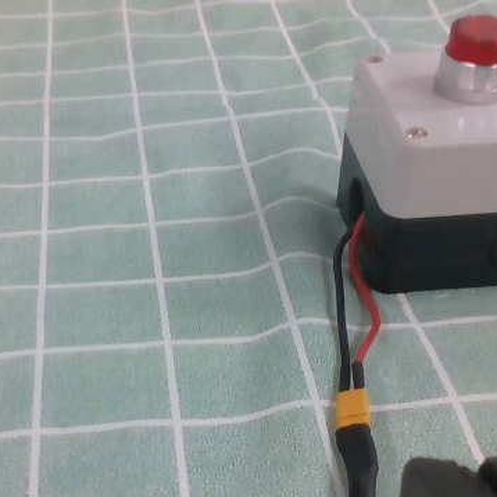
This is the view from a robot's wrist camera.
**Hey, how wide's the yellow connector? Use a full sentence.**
Measured across, the yellow connector comes to 11 millimetres.

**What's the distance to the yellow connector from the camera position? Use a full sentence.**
The camera is separated from the yellow connector by 281 millimetres.

